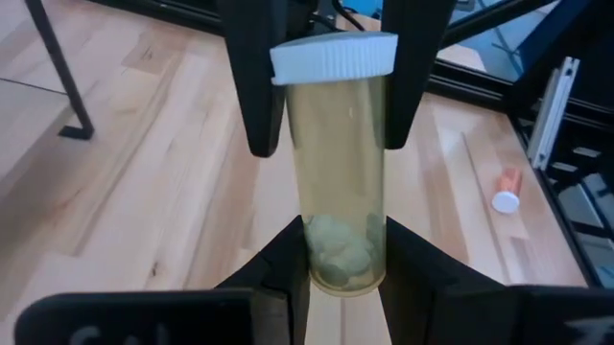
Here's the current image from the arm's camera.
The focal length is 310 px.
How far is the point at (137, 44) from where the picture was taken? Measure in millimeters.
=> Approximately 372 mm
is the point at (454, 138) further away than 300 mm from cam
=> Yep
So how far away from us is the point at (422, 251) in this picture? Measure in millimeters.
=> Approximately 76 mm
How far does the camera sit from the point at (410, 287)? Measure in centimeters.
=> Approximately 7 cm
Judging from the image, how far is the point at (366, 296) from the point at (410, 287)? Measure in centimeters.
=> Approximately 21 cm
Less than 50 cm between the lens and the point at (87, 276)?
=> Yep
